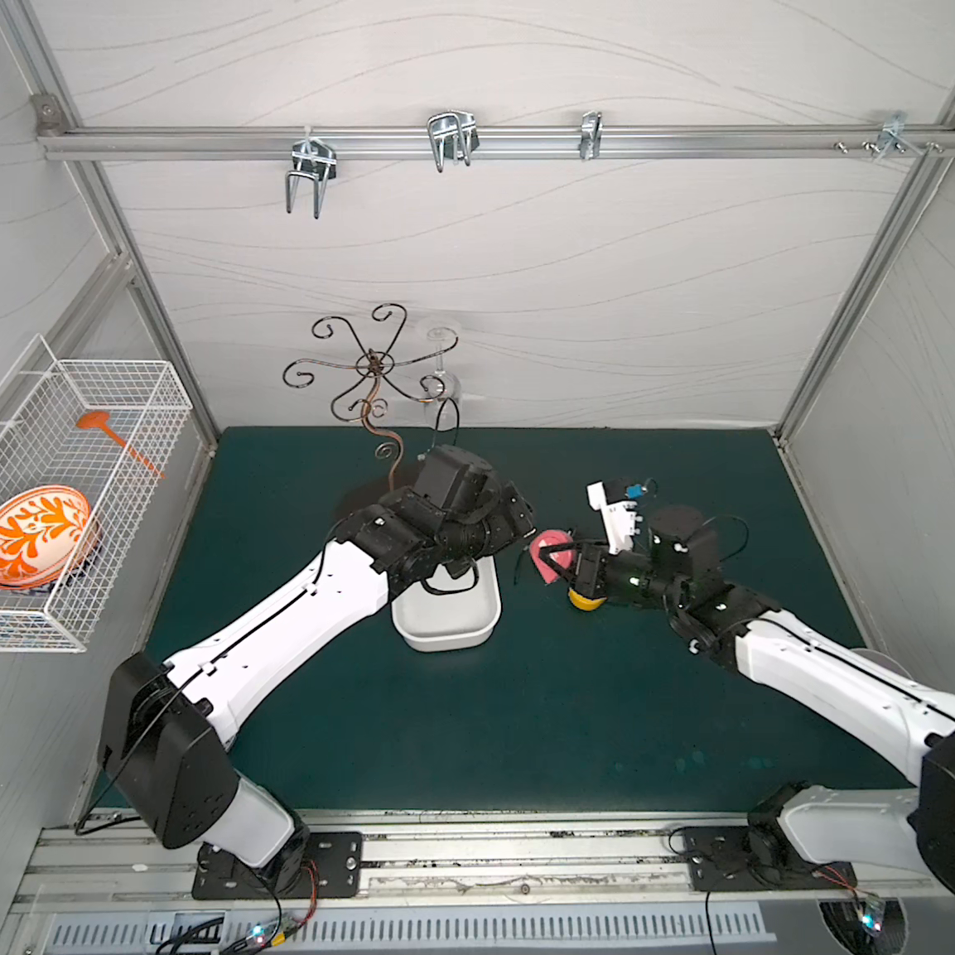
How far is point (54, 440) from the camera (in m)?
0.759
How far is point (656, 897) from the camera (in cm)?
73.3
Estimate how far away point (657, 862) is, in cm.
76.3
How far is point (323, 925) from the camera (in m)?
0.711
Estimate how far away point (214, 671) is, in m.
0.442
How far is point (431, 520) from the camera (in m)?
0.591
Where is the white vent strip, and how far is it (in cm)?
(70, 927), 70.6 cm
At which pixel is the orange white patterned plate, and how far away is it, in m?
(23, 532), 0.644 m
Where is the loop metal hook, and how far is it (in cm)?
(452, 135), 78.1 cm
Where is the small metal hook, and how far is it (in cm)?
(590, 137), 80.0 cm
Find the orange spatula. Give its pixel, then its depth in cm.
(97, 419), 79.4 cm
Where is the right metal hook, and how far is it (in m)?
(894, 121), 0.780 m
